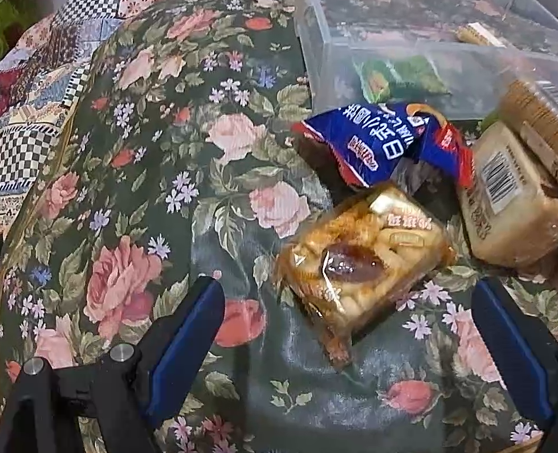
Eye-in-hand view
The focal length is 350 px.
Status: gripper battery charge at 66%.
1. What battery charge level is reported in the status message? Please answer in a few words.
66%
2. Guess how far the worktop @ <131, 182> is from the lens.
Roughly 234 millimetres from the viewpoint.
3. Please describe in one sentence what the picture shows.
A two-fingered gripper is positioned over a dark floral cloth on which several wrapped snacks lie beside a clear plastic container.
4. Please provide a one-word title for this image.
Snacks
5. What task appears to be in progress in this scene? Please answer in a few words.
Picking up a packaged food item
